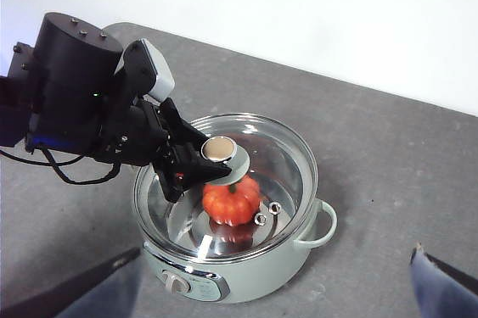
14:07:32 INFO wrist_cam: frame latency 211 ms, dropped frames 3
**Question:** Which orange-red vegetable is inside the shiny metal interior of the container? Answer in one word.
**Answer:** pumpkin

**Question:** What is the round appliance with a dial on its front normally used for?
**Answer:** cooking food

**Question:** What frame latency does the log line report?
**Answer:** 211 ms

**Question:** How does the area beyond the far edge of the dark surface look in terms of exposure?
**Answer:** very bright, washed out

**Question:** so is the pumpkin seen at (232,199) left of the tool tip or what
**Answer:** Yep.

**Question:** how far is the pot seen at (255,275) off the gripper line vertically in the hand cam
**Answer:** Down by 198 millimeters.

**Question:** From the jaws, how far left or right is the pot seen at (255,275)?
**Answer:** Left by 27 millimeters.

